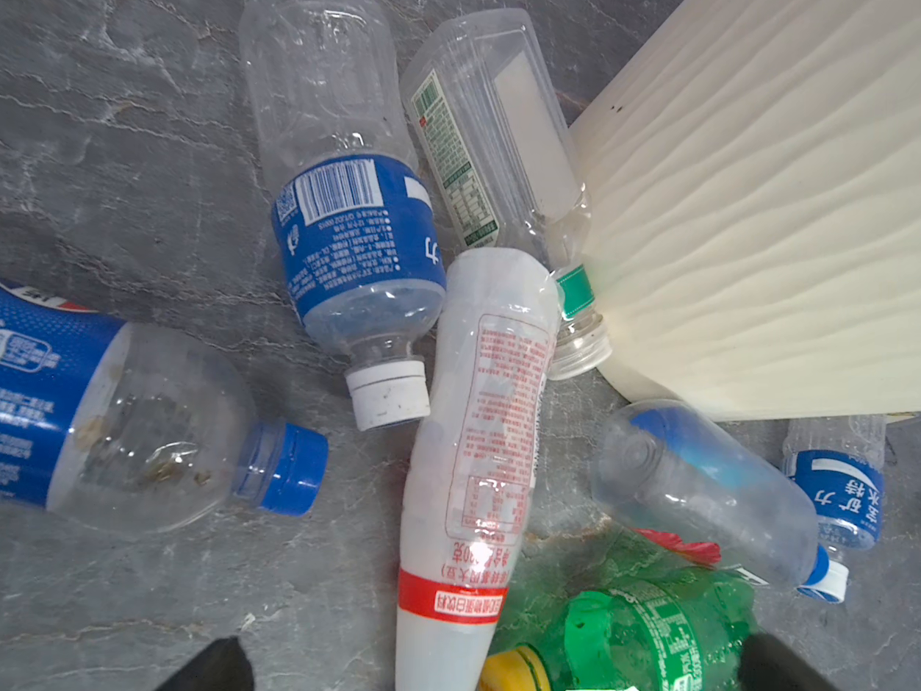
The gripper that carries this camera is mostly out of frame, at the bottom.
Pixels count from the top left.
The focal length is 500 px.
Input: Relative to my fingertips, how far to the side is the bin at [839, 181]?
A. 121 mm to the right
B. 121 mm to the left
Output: A
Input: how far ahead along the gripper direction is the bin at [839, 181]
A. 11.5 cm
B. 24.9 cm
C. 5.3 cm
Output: A
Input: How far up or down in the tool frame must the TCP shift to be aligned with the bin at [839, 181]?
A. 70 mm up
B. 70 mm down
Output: A
